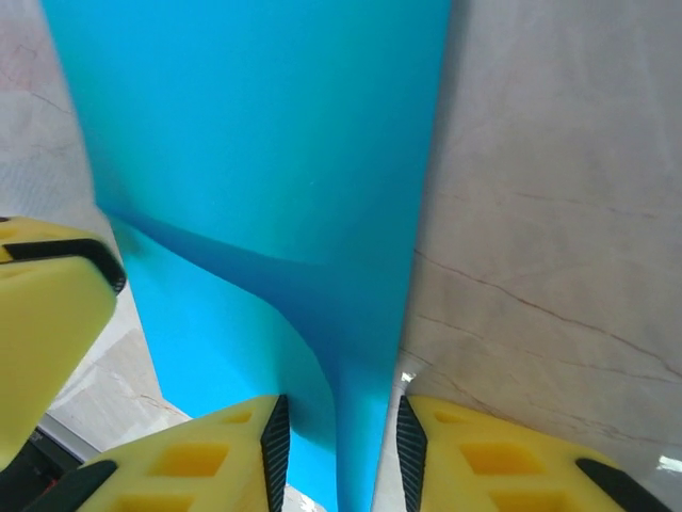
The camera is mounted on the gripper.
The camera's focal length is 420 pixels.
(1) Tell me whether the spot at <111, 363> is closer to the camera than the spot at <299, 20>. (Y/N)
Solution: N
(2) Tell me whether the spot at <346, 95> is closer to the camera than the spot at <93, 438>. (Y/N)
Solution: Y
(3) How far is the spot at <111, 363> located from the spot at <661, 413>? Roughly is fine. Answer in a sentence.
Solution: The 3D distance between the spot at <111, 363> and the spot at <661, 413> comes to 8 in.
(4) depth of the spot at <388, 227>
Roughly is fine. Answer in a sentence.
Solution: By my estimate, the spot at <388, 227> is 3 in from the camera.
(5) Is it more than 1 in from the camera to the spot at <562, 451>? (Y/N)
Solution: Y
